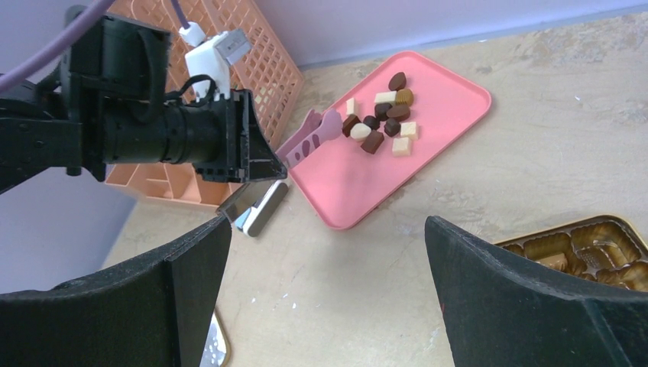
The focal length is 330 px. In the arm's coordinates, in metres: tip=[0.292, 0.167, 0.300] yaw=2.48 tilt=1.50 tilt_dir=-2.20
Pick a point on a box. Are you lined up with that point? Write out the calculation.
Box: at (588, 241)
Spot straight below the gripper: (439, 335)
Gap right in the picture ≈ 0.161 m
Gap up in the picture ≈ 0.067 m
Picture right, in the arm's axes = (cos(yaw), sin(yaw)) = (cos(2.48), sin(2.48)) = (-0.789, 0.614)
Picture up, in the arm's axes = (-sin(yaw), cos(yaw)) = (-0.614, -0.789)
Move = gap right × picture right + gap up × picture up = 0.161 × (-0.789, 0.614) + 0.067 × (-0.614, -0.789) = (-0.168, 0.046) m
New position = tip + move = (0.292, 0.167) + (-0.168, 0.046) = (0.124, 0.213) m
Distance to move = √((-0.168)² + 0.046²) = 0.174 m
Lined up (within 0.02 m)? 0.174 ≥ 0.02, so no
